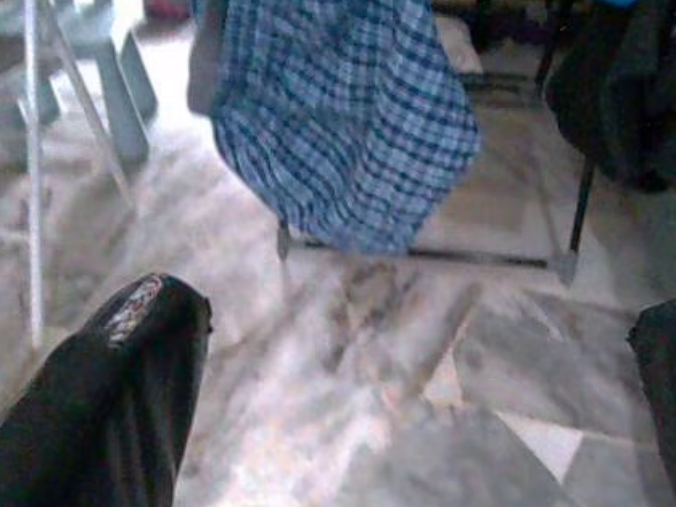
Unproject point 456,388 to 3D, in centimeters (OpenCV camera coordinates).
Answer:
(19.3, 22.1, 105.2)

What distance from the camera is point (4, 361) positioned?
109.6 centimetres

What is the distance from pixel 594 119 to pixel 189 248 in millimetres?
872

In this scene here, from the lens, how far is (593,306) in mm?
1185

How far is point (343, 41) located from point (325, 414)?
61.3cm

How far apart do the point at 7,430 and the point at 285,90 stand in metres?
0.629

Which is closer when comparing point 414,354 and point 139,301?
point 139,301

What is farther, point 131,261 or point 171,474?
point 131,261

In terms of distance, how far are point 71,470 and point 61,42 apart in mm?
1191

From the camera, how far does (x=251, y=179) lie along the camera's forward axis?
747 millimetres

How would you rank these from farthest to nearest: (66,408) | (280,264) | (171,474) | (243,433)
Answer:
1. (280,264)
2. (243,433)
3. (171,474)
4. (66,408)

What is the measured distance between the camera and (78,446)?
0.203ft

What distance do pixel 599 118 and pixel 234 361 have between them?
2.290 feet

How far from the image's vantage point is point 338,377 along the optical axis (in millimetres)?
1074

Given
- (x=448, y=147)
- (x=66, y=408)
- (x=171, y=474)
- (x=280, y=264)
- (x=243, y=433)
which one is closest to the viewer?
(x=66, y=408)

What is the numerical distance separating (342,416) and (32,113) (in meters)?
0.673

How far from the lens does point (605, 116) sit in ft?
2.112

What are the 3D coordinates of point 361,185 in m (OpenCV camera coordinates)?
(0.023, -0.065, 0.644)

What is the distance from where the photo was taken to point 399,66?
55.4cm

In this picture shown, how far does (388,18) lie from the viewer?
1.804 ft

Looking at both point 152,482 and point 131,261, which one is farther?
point 131,261

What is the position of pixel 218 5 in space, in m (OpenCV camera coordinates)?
(-0.119, -0.245, 0.673)

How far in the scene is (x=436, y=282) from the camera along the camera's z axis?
1.245 m
